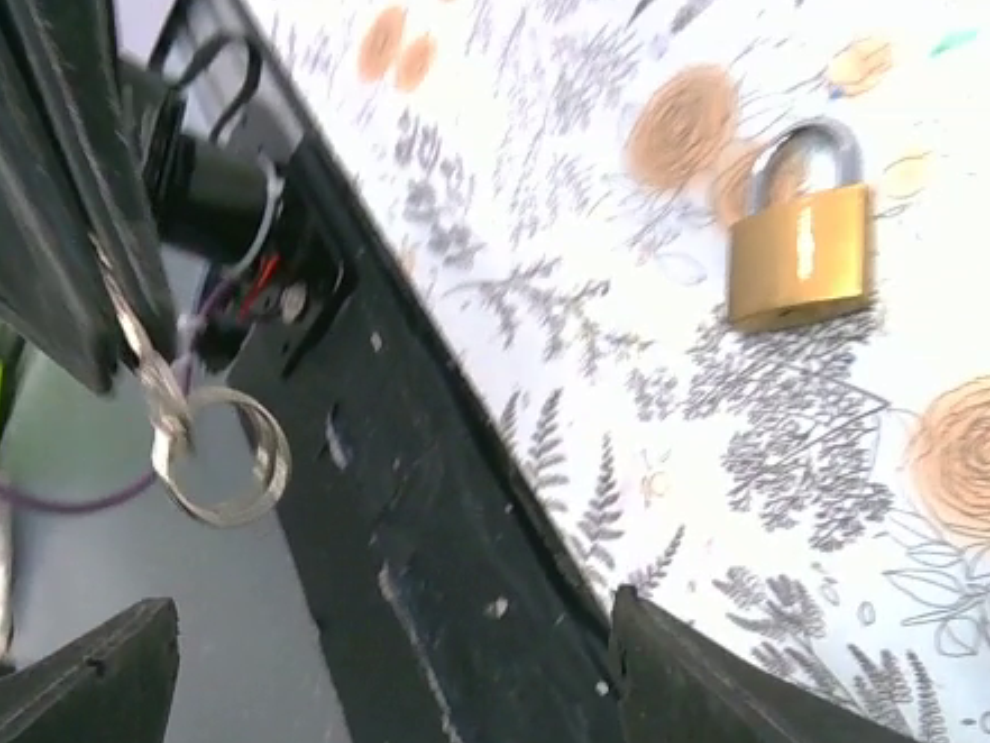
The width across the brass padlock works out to 36 mm.
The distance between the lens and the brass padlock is 228 mm.
